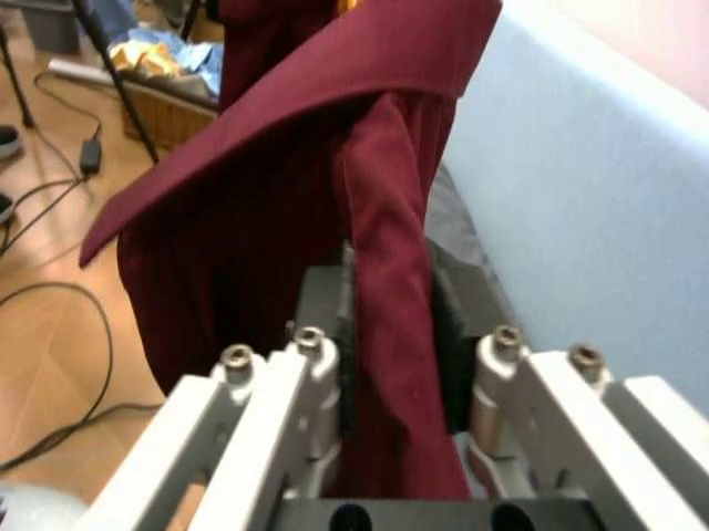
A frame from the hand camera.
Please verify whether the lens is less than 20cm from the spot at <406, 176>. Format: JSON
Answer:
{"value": true}
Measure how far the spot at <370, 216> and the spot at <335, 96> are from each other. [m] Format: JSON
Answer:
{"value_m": 0.036}
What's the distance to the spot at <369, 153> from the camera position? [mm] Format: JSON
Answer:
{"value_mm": 123}
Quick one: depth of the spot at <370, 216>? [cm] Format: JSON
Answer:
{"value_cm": 12.0}
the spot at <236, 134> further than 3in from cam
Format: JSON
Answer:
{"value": true}
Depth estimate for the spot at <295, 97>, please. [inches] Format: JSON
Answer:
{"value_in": 5.1}
